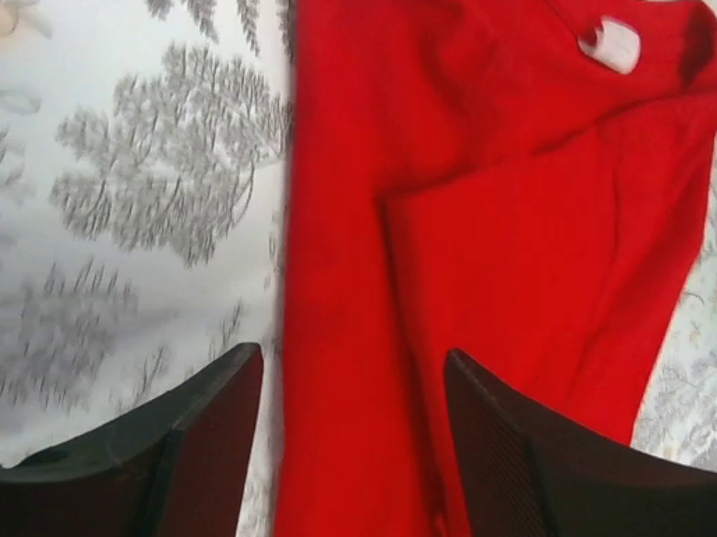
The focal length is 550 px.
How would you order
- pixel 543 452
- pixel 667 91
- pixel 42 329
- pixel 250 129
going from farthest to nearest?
pixel 667 91 > pixel 250 129 > pixel 42 329 > pixel 543 452

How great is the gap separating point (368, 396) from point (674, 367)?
0.283m

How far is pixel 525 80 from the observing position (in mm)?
202

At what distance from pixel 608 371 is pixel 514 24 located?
189mm

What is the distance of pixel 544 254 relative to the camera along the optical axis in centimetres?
24.8

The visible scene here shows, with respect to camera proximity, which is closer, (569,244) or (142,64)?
(142,64)

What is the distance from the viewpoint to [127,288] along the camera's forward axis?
0.153 m

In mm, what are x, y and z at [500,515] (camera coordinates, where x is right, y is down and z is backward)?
(24, 42, -91)

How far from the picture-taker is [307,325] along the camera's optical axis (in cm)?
18.6

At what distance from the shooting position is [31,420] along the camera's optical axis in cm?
14.5

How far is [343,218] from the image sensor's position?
0.184 metres

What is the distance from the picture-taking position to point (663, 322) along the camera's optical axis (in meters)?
0.309

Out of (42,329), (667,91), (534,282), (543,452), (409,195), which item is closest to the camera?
(543,452)

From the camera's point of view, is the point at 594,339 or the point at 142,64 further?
the point at 594,339

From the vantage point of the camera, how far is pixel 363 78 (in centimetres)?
17.7

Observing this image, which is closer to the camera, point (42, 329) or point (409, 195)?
point (42, 329)

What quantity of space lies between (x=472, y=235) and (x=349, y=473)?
0.104 metres

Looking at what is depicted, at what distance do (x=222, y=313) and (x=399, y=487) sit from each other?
0.115 meters

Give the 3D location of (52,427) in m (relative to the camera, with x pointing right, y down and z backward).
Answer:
(-0.085, 0.044, -0.149)

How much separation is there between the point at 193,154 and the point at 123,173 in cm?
2.0

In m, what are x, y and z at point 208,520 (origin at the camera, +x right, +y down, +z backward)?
(-0.028, 0.046, -0.098)

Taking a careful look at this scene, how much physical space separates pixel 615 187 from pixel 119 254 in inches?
9.18

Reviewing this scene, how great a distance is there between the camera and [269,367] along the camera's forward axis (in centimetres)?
18.7
